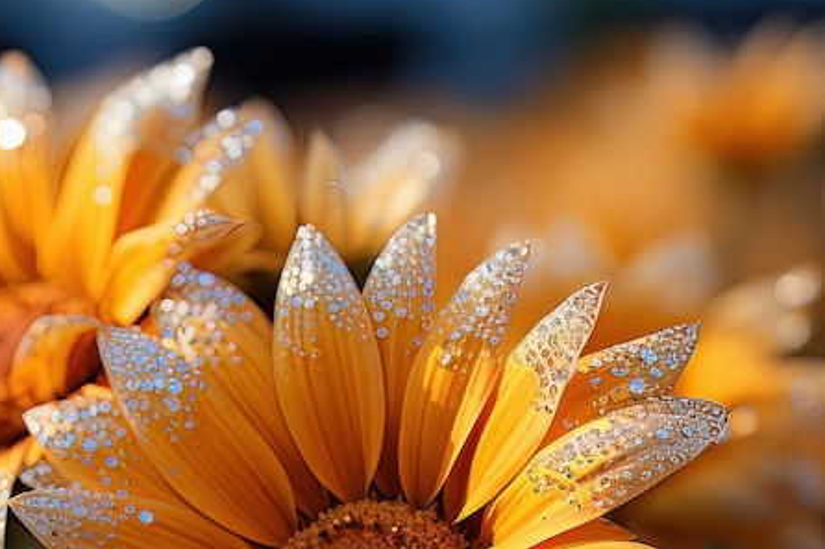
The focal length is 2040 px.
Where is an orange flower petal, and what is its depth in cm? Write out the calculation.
Position in the image: (402, 324)
Edge pixels: (387, 494), (409, 220)
Span in the image = √((409 − 387)² + (494 − 220)²) = 275 px
True span ≈ 2.8 cm
Depth = focal length × true span / span in the image = 2040 × 2.8 / 275 = 20.8 cm
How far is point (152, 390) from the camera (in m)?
0.202
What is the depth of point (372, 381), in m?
0.207
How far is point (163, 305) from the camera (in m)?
0.206
